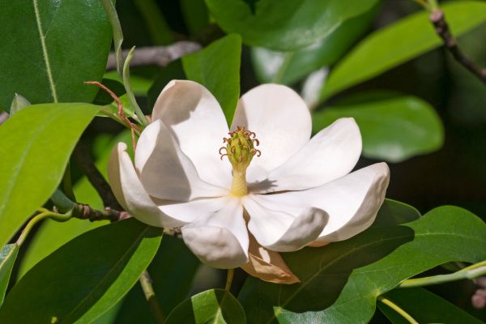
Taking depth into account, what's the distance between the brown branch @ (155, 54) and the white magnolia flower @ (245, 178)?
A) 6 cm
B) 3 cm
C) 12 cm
C
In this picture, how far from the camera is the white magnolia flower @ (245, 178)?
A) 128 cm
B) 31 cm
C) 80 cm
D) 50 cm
B
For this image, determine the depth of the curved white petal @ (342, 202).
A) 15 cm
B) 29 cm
B
